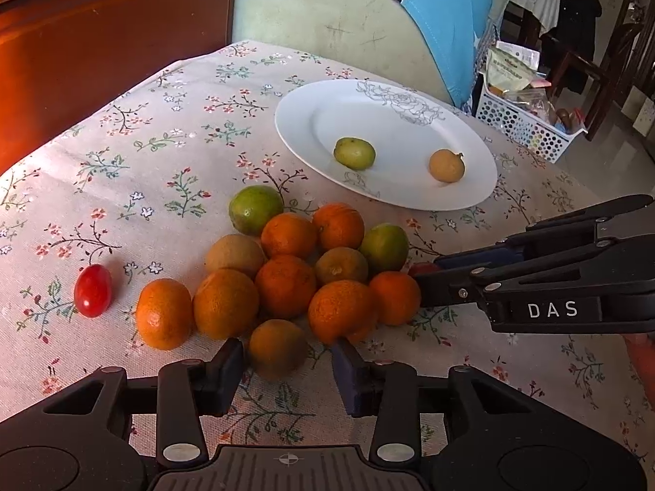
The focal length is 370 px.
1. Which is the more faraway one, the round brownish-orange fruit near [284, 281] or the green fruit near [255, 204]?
The green fruit.
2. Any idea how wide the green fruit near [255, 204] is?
About 32 millimeters.
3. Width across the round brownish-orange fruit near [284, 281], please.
About 29 millimeters.
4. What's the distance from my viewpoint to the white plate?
About 327 millimeters.
